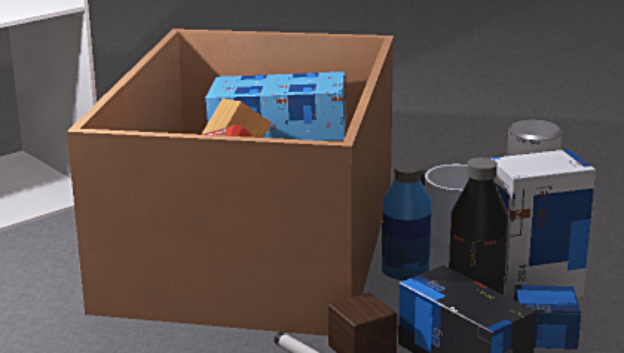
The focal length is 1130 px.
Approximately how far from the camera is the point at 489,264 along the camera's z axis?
3.893 feet

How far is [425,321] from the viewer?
3.788 feet

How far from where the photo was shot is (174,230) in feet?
3.935

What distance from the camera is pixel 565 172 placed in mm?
1225

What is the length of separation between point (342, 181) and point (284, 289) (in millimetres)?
143

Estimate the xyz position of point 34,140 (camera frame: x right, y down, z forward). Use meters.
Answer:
(-0.412, -0.054, 1.669)

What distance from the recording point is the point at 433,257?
54.59 inches

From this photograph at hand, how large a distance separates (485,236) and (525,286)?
0.307 ft

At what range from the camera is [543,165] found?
1243mm

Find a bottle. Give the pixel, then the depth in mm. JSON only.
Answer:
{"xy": [406, 224], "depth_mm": 1304}

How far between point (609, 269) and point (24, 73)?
0.859 metres

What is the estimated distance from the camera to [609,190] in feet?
5.142

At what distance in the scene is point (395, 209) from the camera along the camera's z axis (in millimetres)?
1301

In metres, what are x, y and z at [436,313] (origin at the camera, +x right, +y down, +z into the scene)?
(0.123, 0.137, 1.139)

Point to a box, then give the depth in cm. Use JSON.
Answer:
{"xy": [467, 330], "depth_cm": 110.8}
